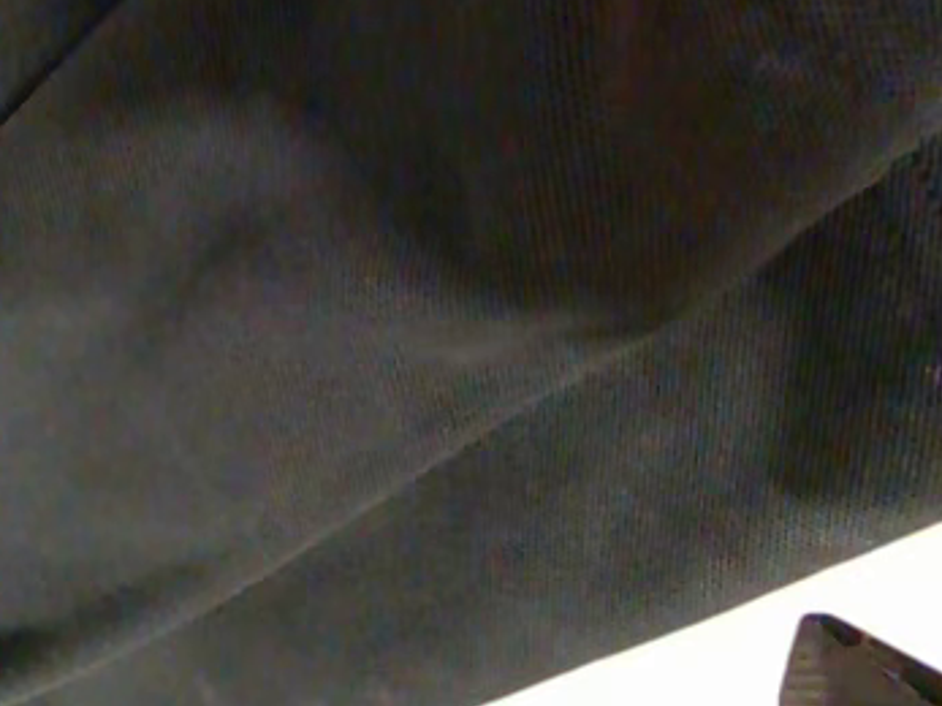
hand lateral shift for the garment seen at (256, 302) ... 1.3 centimeters left.
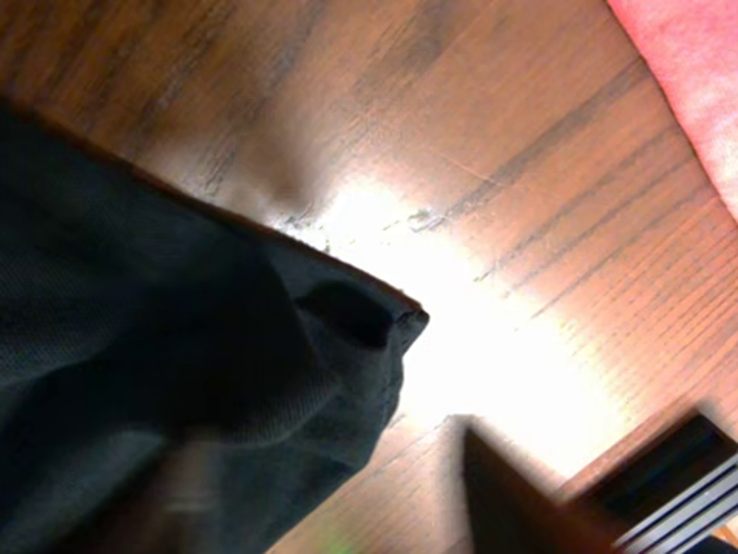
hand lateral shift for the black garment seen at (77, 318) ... 5.3 centimeters left.
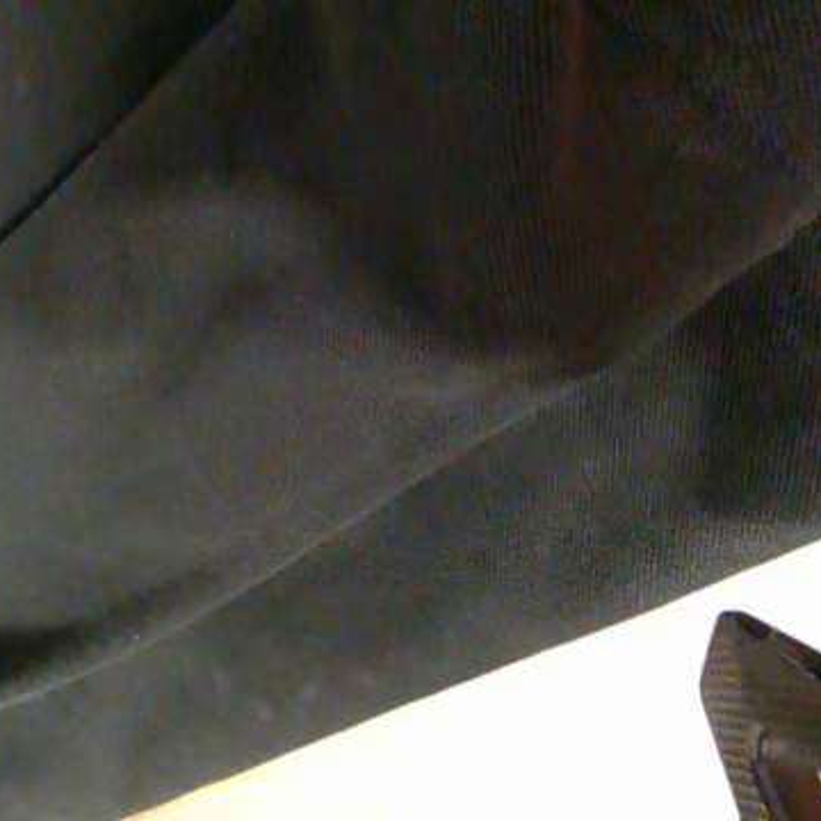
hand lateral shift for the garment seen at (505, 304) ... 2.8 centimeters right.
